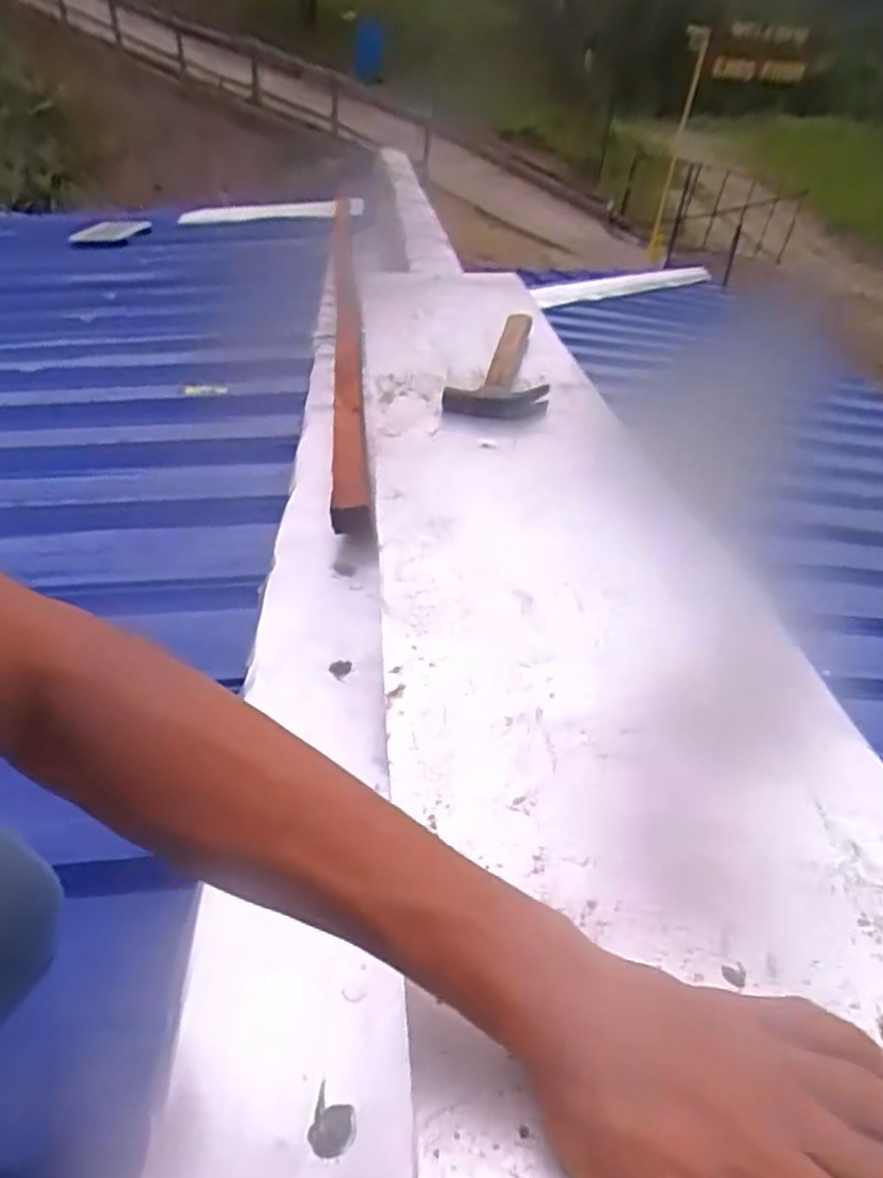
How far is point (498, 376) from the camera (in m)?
1.009
